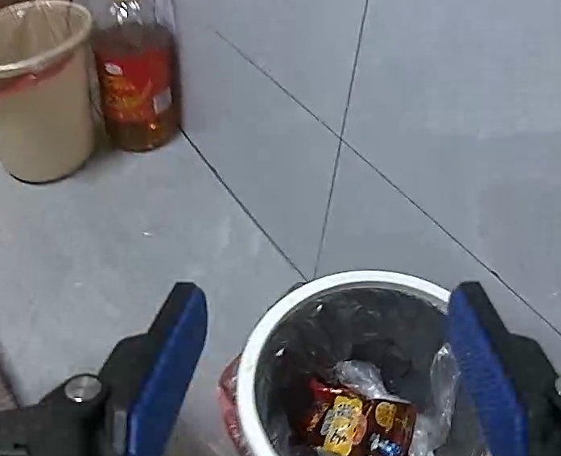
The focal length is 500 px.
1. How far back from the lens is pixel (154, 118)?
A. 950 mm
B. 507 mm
A
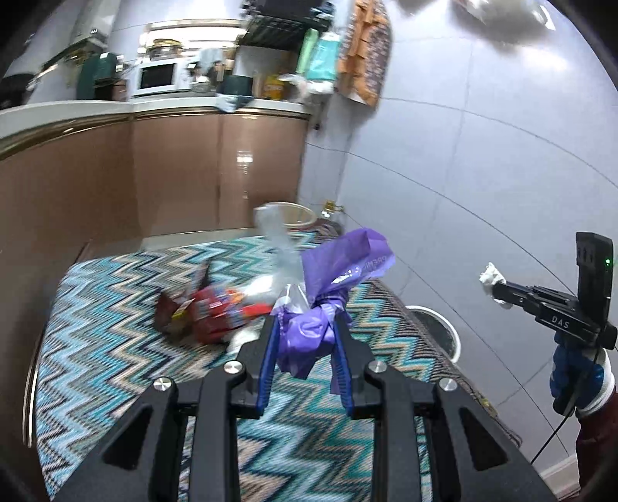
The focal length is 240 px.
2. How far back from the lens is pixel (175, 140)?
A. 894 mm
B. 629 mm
A
